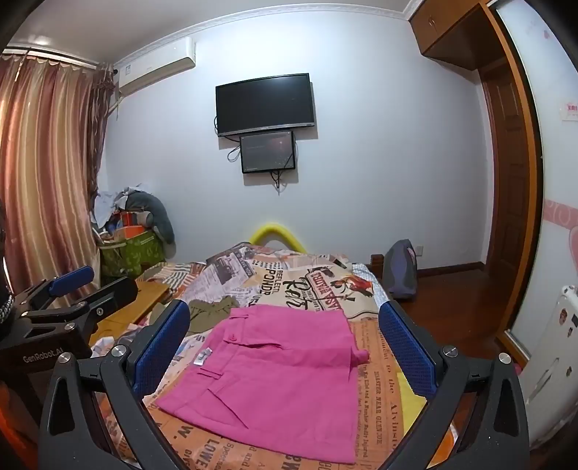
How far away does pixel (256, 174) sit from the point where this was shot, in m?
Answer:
Maybe 1.687 m.
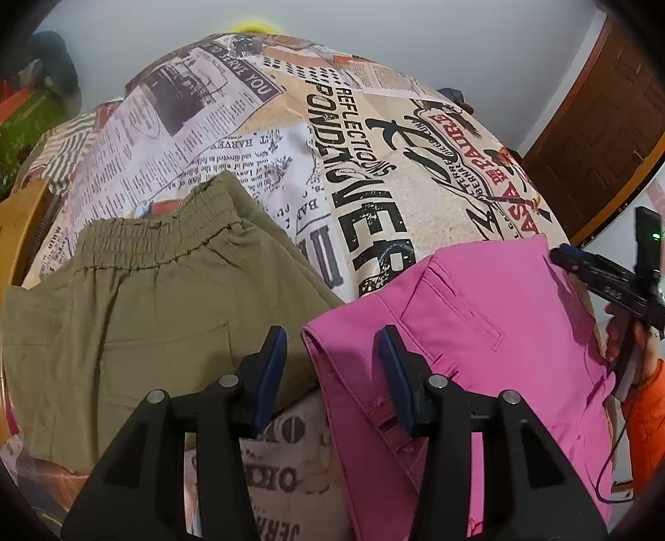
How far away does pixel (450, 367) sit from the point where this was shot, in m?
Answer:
Maybe 0.111 m.
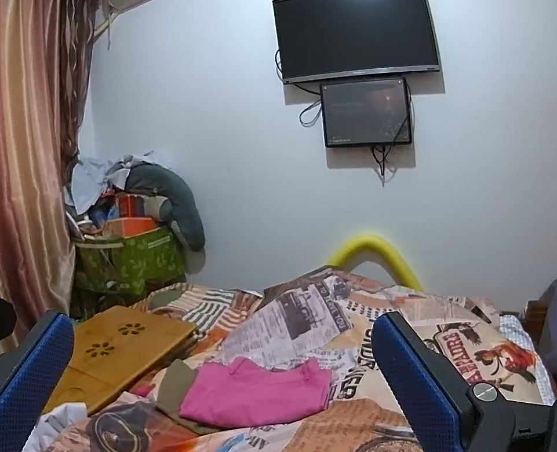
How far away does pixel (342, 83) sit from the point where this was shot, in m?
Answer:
Maybe 1.493 m.
